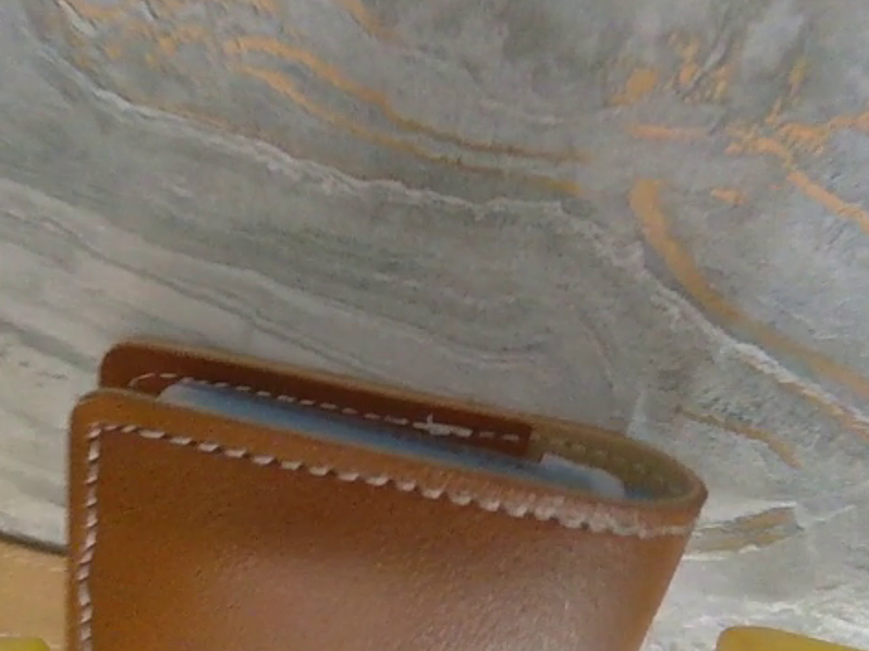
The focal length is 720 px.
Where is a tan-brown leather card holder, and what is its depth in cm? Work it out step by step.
Pixel: (339, 635)
Edge pixels: (70, 588), (659, 597)
Size in pixels = sqrt((659 - 70)^2 + (597 - 588)^2) = 589 px
Real size: about 7.0 cm
Distance = focal length * real size / size in pixels = 720 * 7.0 / 589 = 8.6 cm
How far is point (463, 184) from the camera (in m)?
0.085
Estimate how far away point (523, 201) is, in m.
0.085
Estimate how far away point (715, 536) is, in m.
0.100
